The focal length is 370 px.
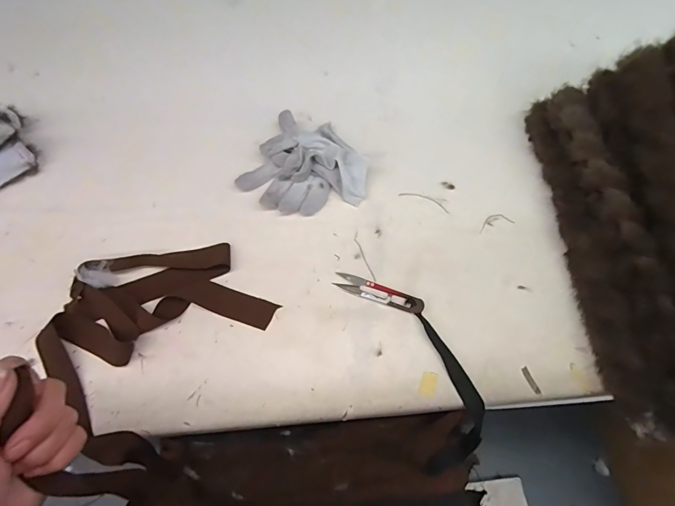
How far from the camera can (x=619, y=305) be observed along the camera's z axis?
37.2cm

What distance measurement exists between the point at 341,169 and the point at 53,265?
1.153ft

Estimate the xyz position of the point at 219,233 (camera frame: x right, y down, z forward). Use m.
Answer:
(-0.142, -0.023, 0.448)

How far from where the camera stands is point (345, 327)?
39.6 centimetres

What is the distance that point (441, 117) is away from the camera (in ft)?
1.827

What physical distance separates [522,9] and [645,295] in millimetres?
600

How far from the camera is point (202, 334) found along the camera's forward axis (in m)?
0.391

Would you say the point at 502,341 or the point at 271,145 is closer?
the point at 502,341

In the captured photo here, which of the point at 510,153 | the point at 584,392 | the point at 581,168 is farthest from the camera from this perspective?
the point at 510,153

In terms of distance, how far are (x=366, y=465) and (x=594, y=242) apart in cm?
35.2

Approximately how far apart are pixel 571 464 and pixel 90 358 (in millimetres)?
1196

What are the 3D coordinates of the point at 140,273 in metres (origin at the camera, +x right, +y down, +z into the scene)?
(-0.224, 0.024, 0.422)

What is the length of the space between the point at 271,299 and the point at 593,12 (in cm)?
78.3

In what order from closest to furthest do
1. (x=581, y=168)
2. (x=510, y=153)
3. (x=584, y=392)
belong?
(x=584, y=392), (x=581, y=168), (x=510, y=153)

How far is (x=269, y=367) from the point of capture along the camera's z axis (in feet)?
1.226

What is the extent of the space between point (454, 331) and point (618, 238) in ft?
0.653

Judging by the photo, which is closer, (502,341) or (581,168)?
(502,341)

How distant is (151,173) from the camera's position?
480 mm

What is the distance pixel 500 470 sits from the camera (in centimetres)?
106.5

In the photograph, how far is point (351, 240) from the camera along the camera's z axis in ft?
1.455

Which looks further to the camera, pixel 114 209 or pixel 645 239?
pixel 114 209

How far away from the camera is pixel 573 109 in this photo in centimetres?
46.4

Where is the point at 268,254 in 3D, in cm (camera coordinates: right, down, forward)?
(-8.1, 0.2, 43.5)
